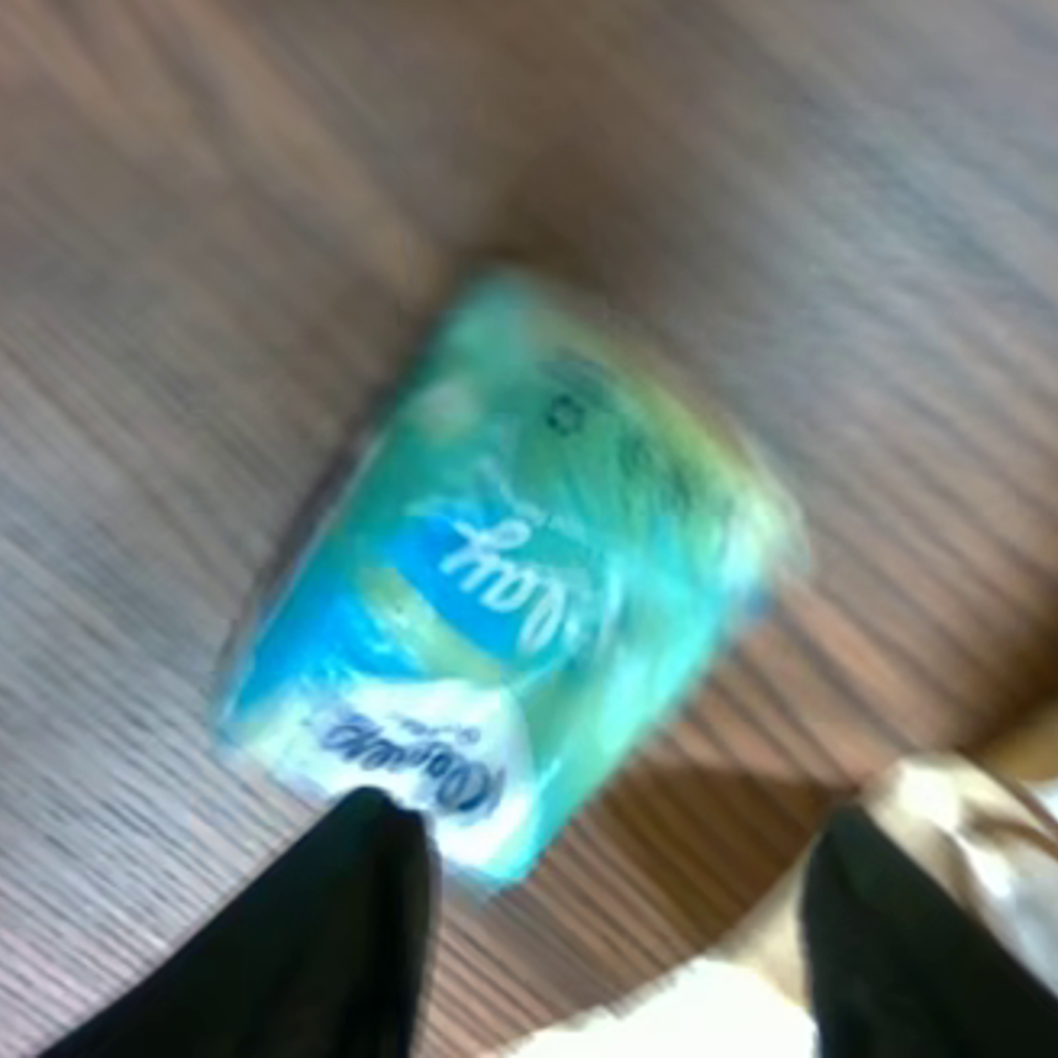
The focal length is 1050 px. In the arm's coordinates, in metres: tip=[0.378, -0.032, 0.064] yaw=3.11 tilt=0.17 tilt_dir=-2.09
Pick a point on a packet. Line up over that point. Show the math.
Packet: at (562, 527)
Going straight down, the gripper lands at: (575, 657)
Offset right in the picture ≈ -0.002 m
Offset up in the picture ≈ 0.017 m
Picture right, in the arm's axes = (cos(yaw), sin(yaw)) = (cos(3.11), sin(3.11)) = (-1.000, 0.032)
Picture up, in the arm's axes = (-sin(yaw), cos(yaw)) = (-0.032, -1.000)
Move = offset right × picture right + offset up × picture up = -0.002 × (-1.000, 0.032) + 0.017 × (-0.032, -1.000) = (0.001, -0.017) m
Goal = tip + move = (0.378, -0.032) + (0.001, -0.017) = (0.379, -0.049) m
Length of the move = √(0.001² + (-0.017)²) = 0.017 m
Already lined up (within 0.02 m)? 0.017 < 0.02, so yes
